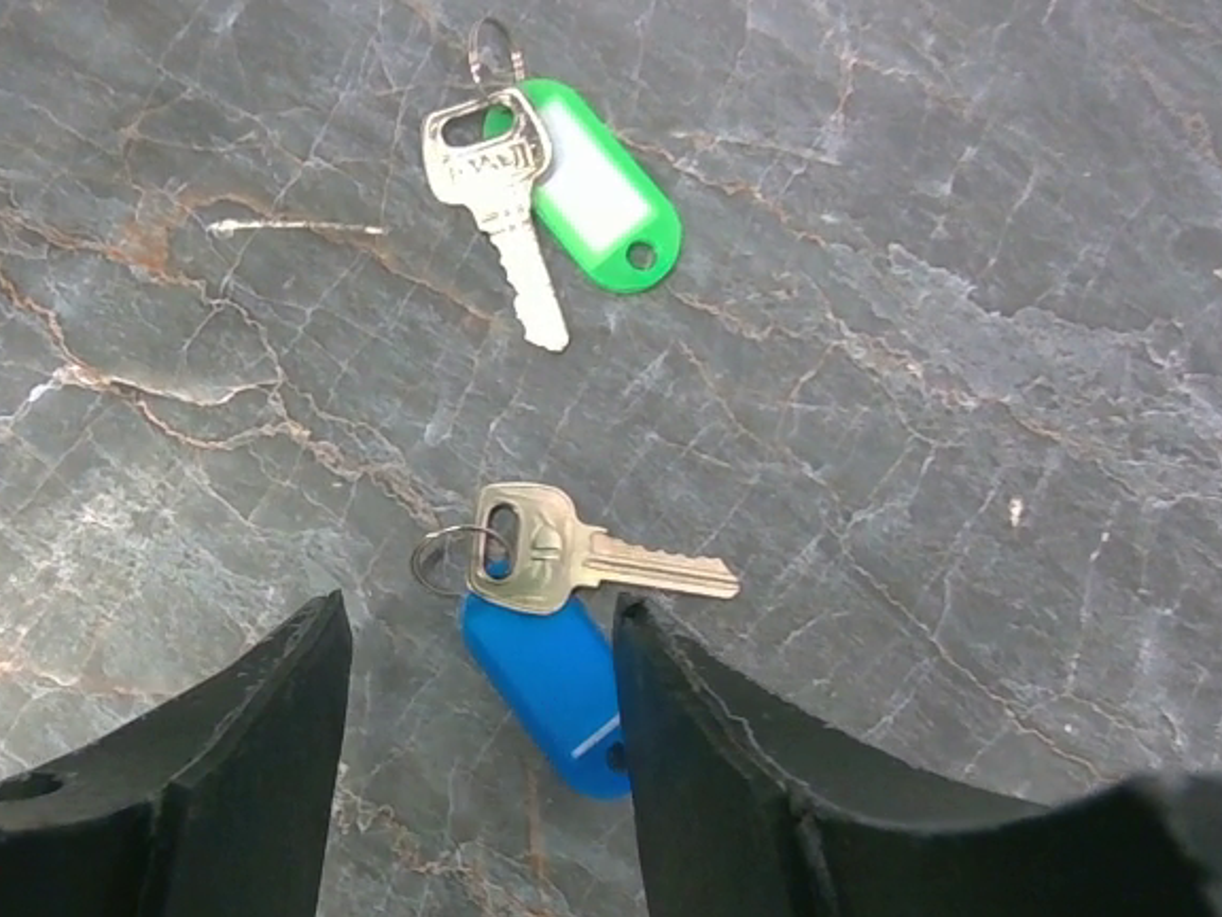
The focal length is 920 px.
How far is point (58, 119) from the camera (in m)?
0.17
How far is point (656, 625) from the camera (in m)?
0.13
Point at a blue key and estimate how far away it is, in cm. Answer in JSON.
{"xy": [542, 652], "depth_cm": 16.8}
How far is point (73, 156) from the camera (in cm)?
17.4
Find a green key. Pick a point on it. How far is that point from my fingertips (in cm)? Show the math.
Where the fingertips would meet: pixel (480, 616), depth: about 15.0 cm
Green key: pixel (603, 206), depth: about 18.1 cm
Ahead = object depth - fingertip depth = 18.1 - 15.0 = 3.1 cm
Right of the fingertips: about 2.4 cm
Down from the fingertips: about -7.7 cm
Total distance = sqrt(ahead^2 + right^2 + down^2) = sqrt(3.1^2 + 2.4^2 + (-7.7)^2) = 8.6 cm
